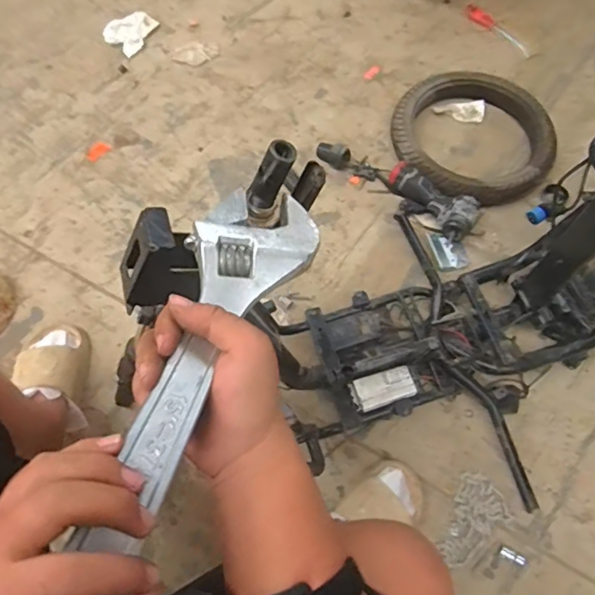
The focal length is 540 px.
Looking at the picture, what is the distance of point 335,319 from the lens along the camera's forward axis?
1.001 metres

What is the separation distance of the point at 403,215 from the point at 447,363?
35.0cm

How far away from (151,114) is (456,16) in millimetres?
845

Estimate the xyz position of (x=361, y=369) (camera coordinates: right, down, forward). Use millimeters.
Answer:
(107, 120, 892)

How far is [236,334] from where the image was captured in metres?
0.344

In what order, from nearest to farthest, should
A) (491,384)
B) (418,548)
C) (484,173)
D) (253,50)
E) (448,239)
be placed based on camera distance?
(418,548)
(491,384)
(448,239)
(484,173)
(253,50)

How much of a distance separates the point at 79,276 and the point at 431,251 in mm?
712

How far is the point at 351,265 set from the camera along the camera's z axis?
110.3 centimetres

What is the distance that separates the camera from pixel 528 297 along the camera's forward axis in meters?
0.930

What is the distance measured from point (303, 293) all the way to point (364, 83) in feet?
1.946

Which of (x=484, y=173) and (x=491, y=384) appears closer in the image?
(x=491, y=384)

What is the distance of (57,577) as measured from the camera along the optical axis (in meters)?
0.244

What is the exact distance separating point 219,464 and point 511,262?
0.848 m

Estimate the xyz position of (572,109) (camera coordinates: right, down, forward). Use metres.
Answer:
(0.672, -0.459, 1.286)

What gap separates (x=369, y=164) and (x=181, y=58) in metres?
0.551

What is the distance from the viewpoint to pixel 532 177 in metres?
1.122

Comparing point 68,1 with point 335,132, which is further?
point 68,1

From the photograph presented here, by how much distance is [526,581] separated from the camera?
84.7 centimetres

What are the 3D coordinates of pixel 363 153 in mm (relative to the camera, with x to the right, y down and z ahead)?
(151, -327, 1221)

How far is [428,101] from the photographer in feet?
4.227

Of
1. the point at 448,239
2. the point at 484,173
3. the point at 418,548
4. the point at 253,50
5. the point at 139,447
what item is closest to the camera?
the point at 139,447

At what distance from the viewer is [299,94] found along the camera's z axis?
4.283 ft

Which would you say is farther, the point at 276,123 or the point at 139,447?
the point at 276,123
